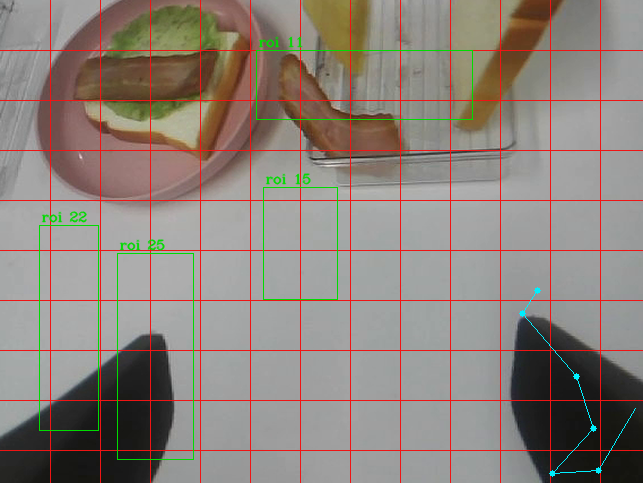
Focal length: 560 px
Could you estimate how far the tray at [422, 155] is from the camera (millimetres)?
About 348 millimetres.

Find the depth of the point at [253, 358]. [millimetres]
About 383 millimetres.

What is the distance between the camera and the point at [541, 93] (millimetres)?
The camera is 394 millimetres from the point at [541, 93].

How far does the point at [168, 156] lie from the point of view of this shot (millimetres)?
Estimated at 455 millimetres.

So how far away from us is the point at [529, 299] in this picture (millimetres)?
348 millimetres from the camera.

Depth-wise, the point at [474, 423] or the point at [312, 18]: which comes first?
It looks like the point at [474, 423] is nearer.

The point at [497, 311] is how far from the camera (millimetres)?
The point at [497, 311] sits about 350 millimetres away.

